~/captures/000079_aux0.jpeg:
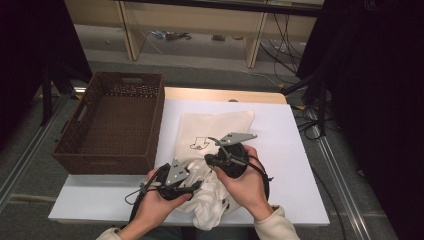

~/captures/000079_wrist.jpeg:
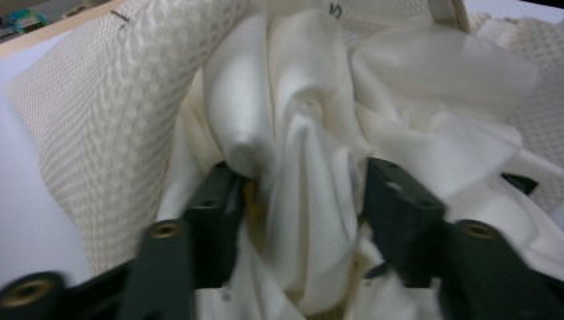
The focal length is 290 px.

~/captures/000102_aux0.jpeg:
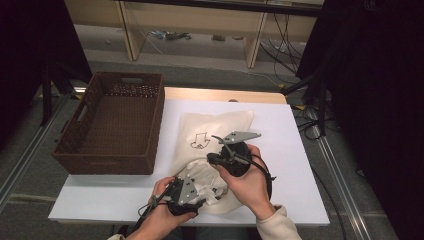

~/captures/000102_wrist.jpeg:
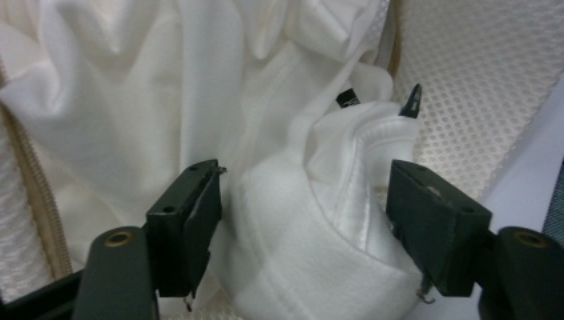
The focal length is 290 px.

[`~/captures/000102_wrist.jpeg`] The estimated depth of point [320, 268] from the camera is 84 mm.
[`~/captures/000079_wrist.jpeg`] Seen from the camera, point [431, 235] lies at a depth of 69 mm.
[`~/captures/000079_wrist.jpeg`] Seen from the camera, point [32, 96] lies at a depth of 264 mm.
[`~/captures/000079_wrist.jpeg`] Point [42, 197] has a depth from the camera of 199 mm.
